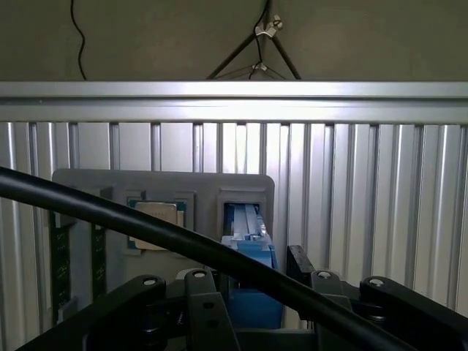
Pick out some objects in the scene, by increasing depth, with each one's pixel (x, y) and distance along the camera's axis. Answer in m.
CPU processor chip: [168, 212]; 0.248 m
black tripod: [272, 28]; 0.695 m

